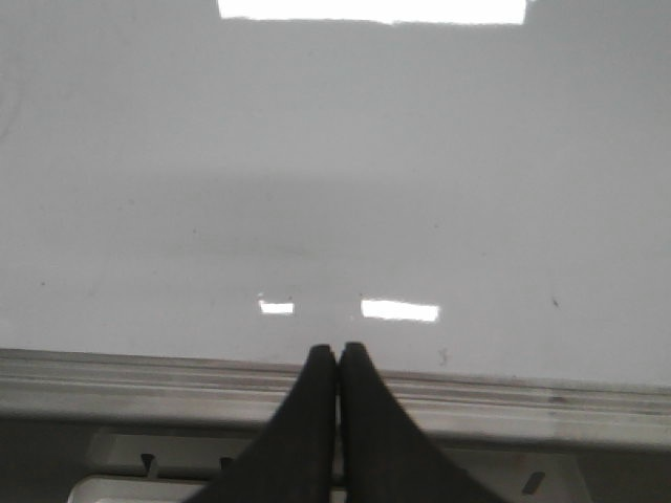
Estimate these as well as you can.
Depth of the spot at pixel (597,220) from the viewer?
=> The spot at pixel (597,220) appears at a camera distance of 0.173 meters.
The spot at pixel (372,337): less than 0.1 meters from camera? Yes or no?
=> No
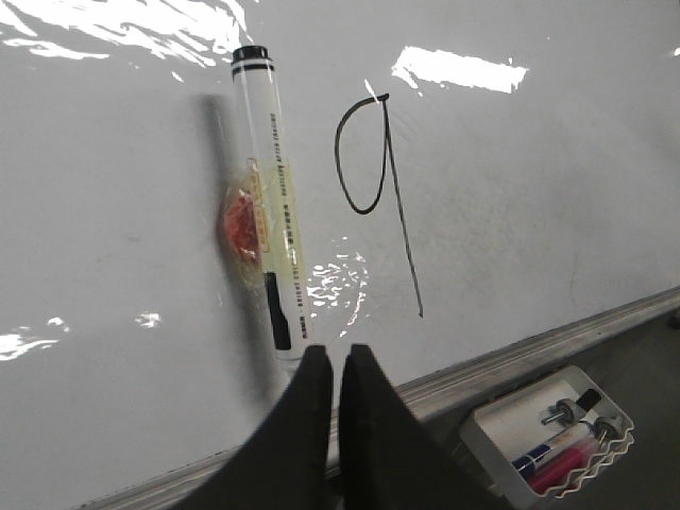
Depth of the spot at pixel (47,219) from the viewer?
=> The spot at pixel (47,219) appears at a camera distance of 0.176 meters.
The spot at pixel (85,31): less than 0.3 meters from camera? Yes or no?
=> Yes
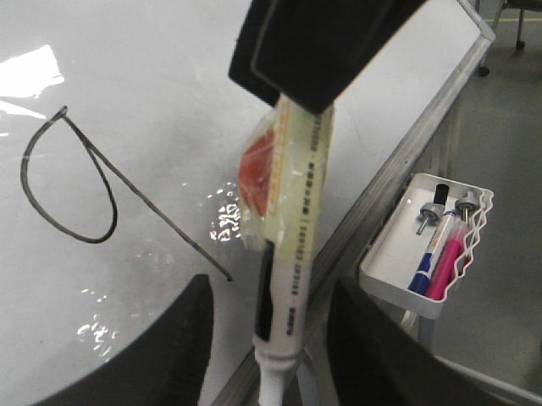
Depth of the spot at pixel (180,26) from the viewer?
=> The spot at pixel (180,26) appears at a camera distance of 0.265 meters.
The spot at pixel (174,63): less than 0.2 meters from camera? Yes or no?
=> No
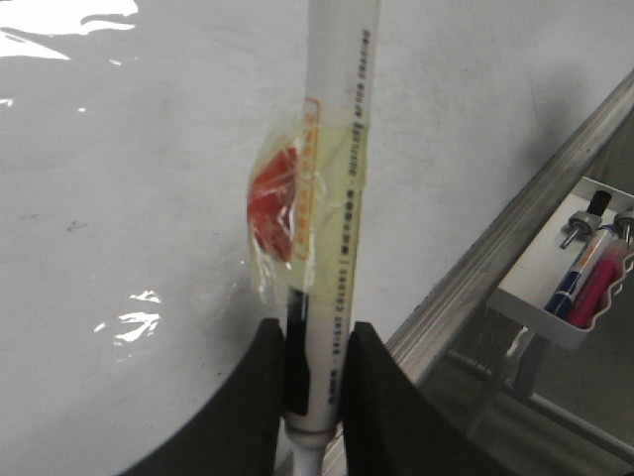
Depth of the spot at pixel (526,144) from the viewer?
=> The spot at pixel (526,144) appears at a camera distance of 0.279 meters.
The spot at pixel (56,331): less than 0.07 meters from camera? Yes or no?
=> No
